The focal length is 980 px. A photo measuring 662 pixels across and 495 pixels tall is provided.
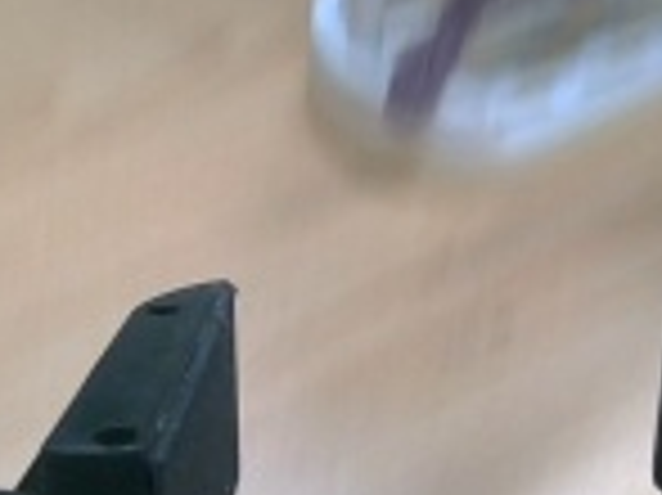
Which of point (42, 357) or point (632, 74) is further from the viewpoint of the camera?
point (632, 74)

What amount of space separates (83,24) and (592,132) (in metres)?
0.130

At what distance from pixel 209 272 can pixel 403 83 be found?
0.199 ft

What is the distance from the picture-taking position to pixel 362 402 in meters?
0.179

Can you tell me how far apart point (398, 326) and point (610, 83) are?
84 mm

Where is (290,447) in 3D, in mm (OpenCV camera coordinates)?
(-7, 36, 172)

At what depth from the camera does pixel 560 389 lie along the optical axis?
7.21 inches

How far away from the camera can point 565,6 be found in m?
0.244

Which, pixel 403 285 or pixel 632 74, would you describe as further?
pixel 632 74

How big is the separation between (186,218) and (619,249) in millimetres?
92

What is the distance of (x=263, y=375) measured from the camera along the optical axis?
18.2 centimetres

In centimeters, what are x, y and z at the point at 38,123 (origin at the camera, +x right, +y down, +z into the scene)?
(-6.7, -2.8, 22.7)

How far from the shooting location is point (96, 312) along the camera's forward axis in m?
0.190

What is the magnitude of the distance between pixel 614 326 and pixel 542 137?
0.055m

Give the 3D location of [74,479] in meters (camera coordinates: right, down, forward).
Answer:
(-0.018, 0.016, 0.068)

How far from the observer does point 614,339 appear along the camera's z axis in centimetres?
19.1

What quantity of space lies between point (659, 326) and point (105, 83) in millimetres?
139

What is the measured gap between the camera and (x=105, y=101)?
0.234m

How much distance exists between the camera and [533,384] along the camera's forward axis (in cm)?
18.3

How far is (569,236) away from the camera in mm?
210
